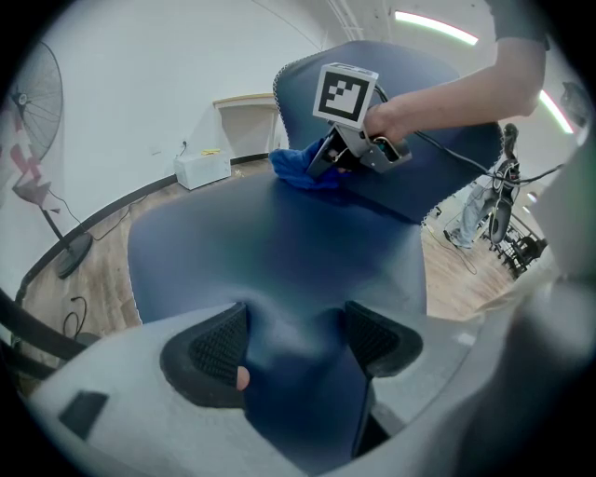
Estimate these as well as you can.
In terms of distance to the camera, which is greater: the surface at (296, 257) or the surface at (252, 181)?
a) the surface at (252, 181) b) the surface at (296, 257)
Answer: a) the surface at (252, 181)
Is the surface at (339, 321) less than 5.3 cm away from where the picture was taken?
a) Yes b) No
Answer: b) No
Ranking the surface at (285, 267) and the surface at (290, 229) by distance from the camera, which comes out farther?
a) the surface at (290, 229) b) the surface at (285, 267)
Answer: a) the surface at (290, 229)
